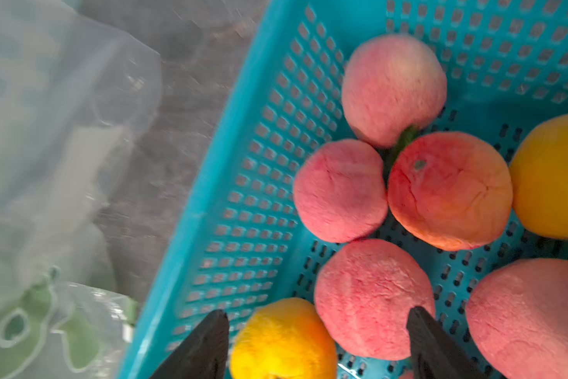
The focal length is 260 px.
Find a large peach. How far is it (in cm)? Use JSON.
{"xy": [338, 185], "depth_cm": 16.1}
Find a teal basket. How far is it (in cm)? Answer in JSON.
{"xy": [560, 36], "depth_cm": 14.2}
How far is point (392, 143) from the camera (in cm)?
18.2
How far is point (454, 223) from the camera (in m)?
0.142
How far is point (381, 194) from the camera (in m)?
0.172
